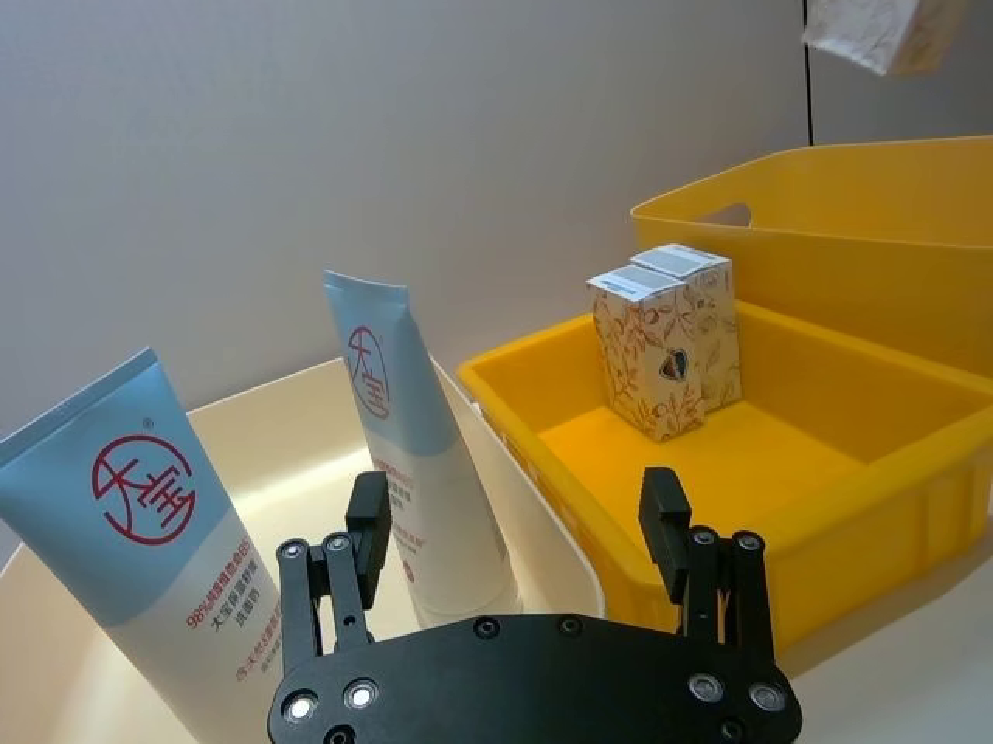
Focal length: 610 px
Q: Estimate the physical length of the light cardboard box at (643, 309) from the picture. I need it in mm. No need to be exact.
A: My estimate is 108 millimetres.
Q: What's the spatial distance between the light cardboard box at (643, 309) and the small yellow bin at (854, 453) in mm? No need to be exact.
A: approx 137 millimetres
